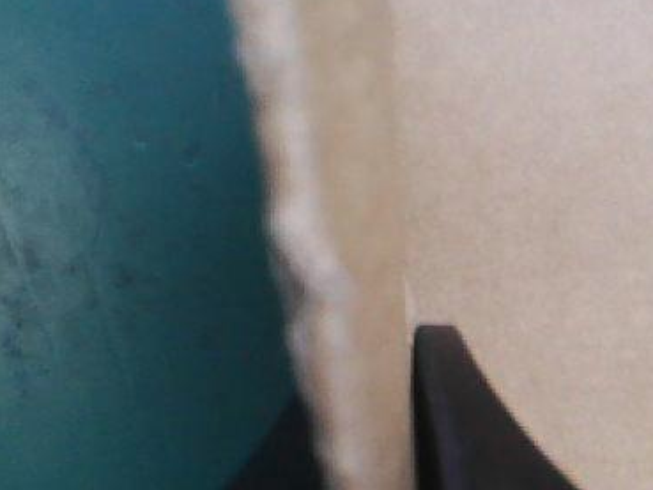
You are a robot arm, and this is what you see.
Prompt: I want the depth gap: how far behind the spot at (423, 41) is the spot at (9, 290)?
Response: 3.3 cm.

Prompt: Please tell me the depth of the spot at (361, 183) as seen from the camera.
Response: Close to 15.5 cm.

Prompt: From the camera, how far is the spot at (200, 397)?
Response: I'd say 18.6 cm.

